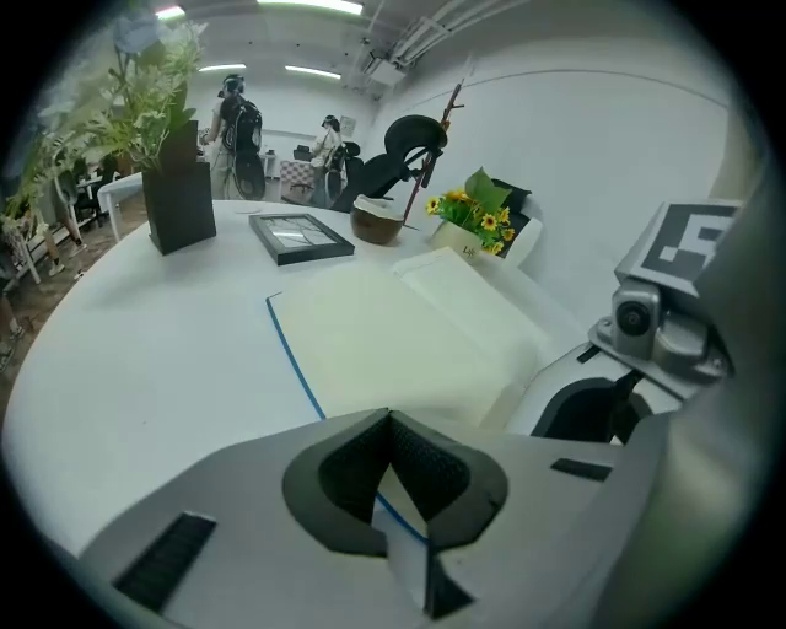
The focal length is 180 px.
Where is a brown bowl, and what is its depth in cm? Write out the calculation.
Location: (372, 227)
Edges: (351, 218), (396, 235)
Span in pixels = √((396 - 351)² + (235 - 218)²) = 48 px
Physical span ≈ 8.4 cm
Distance = focal length · physical span / span in pixels = 180 · 8.4 / 48 = 31.5 cm
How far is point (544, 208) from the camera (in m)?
0.767
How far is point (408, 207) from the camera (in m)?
1.350
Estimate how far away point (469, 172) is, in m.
1.250
